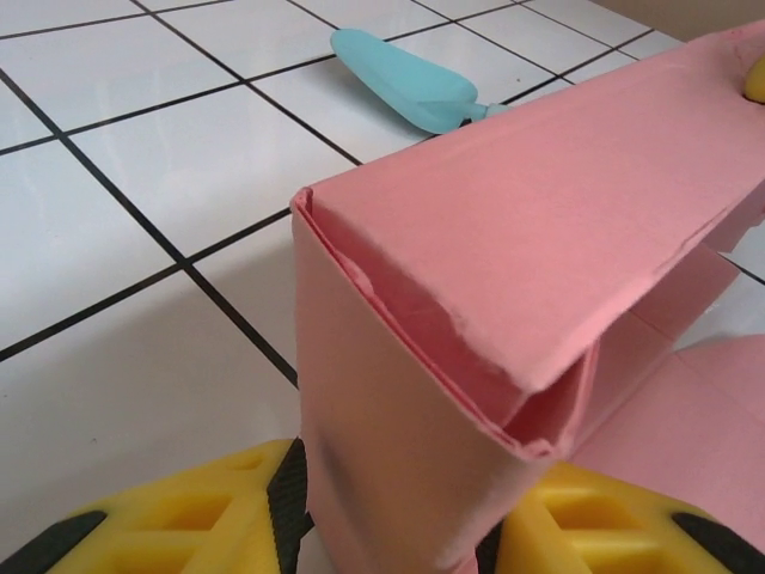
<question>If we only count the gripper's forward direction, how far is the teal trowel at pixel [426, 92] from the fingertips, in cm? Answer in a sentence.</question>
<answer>To be level with the teal trowel at pixel [426, 92], the gripper must still advance 22.3 cm.</answer>
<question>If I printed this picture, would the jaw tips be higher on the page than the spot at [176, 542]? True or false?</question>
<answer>True.</answer>
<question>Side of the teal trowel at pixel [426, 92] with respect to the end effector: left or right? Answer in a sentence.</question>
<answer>The teal trowel at pixel [426, 92] lies to the gripper's right.</answer>
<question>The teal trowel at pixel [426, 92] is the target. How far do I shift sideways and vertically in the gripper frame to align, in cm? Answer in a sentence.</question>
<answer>The sideways and vertical offset from the gripper's axis to the teal trowel at pixel [426, 92] is 2.3 cm to the right and 5.3 cm up.</answer>
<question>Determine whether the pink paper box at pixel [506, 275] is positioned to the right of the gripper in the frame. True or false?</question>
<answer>true</answer>
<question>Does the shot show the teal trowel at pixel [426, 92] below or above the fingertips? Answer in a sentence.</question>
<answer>The teal trowel at pixel [426, 92] appears above the fingertips in the shot.</answer>
